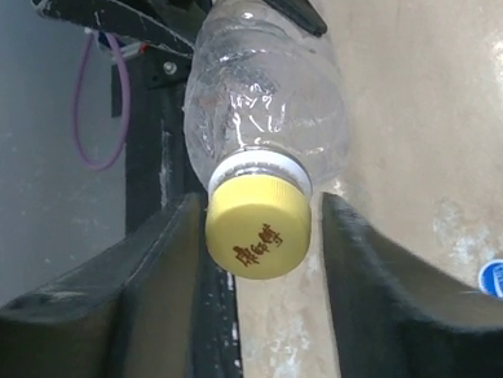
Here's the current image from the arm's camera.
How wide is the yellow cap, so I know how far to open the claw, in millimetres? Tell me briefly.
In reality, the yellow cap is 28 mm wide.
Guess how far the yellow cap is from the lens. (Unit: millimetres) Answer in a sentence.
The camera's distance to the yellow cap comes out to 133 mm.
